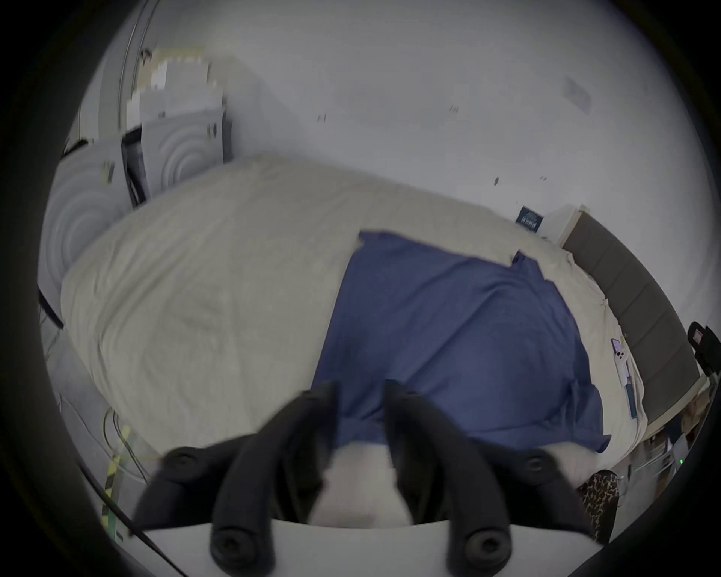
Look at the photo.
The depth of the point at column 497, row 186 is 91.8 cm.
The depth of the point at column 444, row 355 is 29.0 cm.
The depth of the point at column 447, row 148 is 86.6 cm.
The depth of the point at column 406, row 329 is 31.3 cm.
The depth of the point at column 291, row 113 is 86.5 cm.
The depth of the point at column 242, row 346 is 24.7 cm.
